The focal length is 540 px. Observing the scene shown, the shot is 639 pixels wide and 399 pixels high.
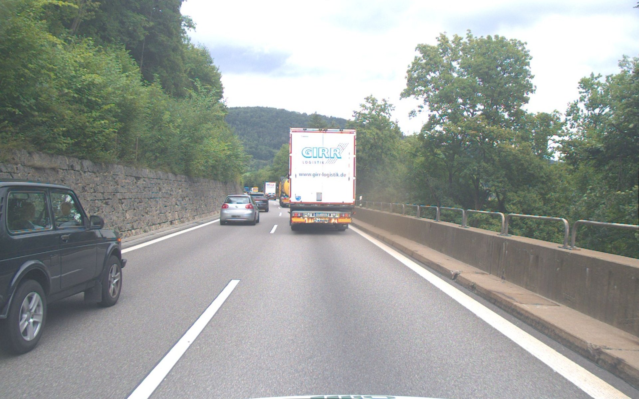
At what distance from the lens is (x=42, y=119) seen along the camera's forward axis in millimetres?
12638

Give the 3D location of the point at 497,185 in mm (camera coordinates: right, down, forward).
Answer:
(8964, -533, 27922)

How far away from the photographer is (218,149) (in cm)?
3985

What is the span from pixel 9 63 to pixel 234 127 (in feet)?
128

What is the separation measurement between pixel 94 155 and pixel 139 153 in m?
5.63

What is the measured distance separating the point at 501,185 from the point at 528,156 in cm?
192

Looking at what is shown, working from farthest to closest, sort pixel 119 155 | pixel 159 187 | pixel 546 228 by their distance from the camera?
1. pixel 546 228
2. pixel 159 187
3. pixel 119 155

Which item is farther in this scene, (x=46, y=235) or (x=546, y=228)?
(x=546, y=228)

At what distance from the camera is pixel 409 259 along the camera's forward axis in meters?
13.0

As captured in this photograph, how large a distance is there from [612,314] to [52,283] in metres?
6.14

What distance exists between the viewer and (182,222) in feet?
85.6

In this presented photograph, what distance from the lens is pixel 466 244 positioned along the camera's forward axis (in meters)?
11.8

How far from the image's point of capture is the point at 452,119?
1198 inches

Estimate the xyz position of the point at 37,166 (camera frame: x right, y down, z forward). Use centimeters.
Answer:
(-666, -67, 1246)

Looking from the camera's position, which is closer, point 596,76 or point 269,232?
point 269,232

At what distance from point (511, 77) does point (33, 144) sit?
24538 mm

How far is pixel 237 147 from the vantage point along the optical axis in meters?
54.2

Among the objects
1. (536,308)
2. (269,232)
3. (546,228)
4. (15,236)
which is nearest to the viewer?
(15,236)

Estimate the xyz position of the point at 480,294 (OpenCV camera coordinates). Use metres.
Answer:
(2.44, 1.47, 8.42)

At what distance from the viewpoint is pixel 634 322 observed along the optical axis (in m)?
5.74

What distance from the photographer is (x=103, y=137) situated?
16799mm

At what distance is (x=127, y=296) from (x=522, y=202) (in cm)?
2494

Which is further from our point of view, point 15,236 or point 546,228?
point 546,228
